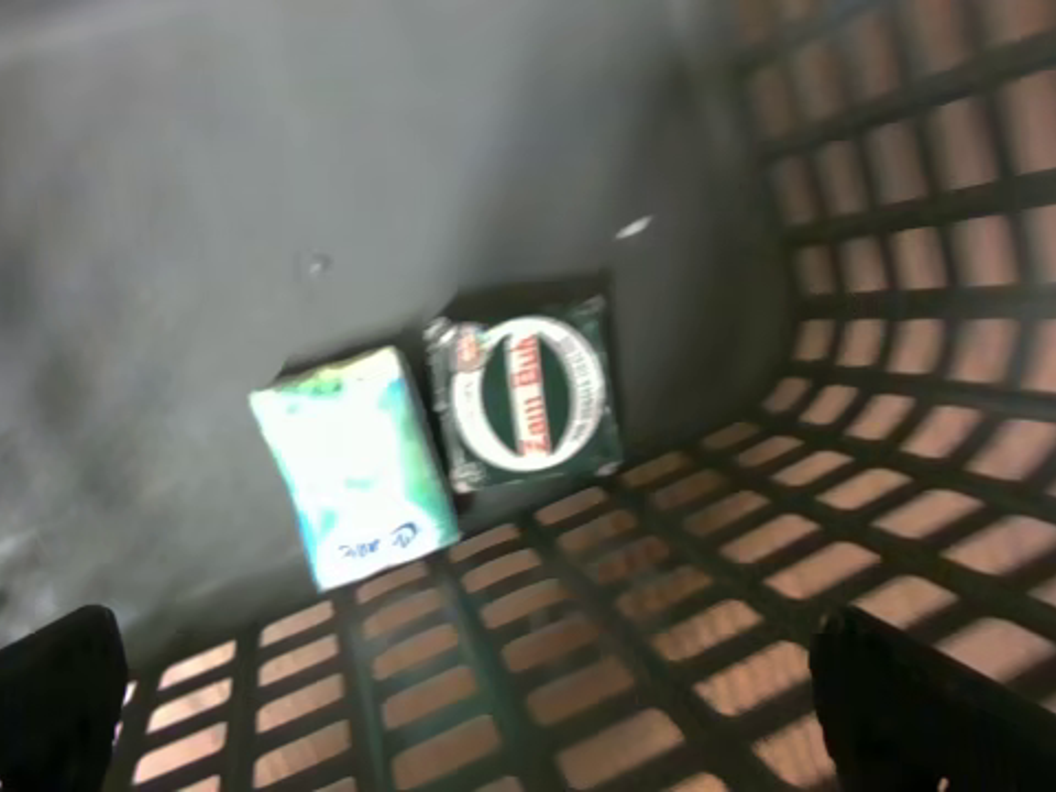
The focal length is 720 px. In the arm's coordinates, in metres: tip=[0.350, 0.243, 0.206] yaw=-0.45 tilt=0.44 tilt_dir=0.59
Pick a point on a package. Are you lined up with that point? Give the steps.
Package: pixel (342, 425)
Going straight down, the gripper lands at: (355, 461)
Gap right in the picture ≈ -0.004 m
Gap up in the picture ≈ 0.011 m
Picture right, in the arm's axes = (cos(yaw), sin(yaw)) = (cos(-0.45), sin(-0.45)) = (0.900, -0.435)
Picture up, in the arm's axes = (-sin(yaw), cos(yaw)) = (0.435, 0.900)
Move = gap right × picture right + gap up × picture up = -0.004 × (0.900, -0.435) + 0.011 × (0.435, 0.900) = (0.001, 0.012) m
Target = tip + move = (0.350, 0.243) + (0.001, 0.012) = (0.351, 0.255) m
Length of the move = √(0.001² + 0.012²) = 0.012 m
Lined up (within 0.02 m)? 0.012 < 0.02, so yes
